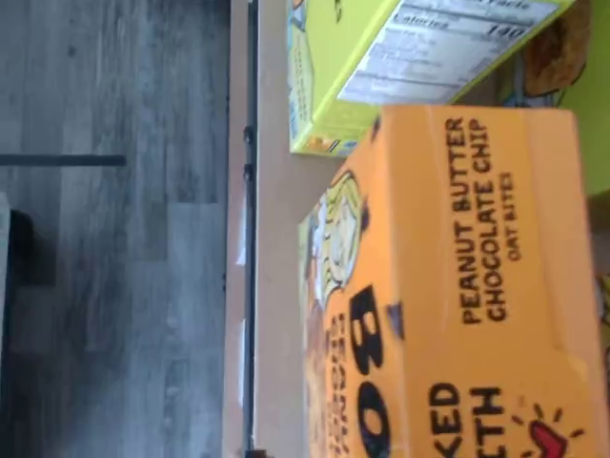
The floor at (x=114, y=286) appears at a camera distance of 37.2 in.
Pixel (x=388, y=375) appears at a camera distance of 5.1 in.
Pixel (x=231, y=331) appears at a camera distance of 35.4 in.
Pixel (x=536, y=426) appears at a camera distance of 4.9 in.
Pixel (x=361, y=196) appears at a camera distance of 5.8 in.
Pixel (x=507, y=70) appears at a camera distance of 11.5 in.
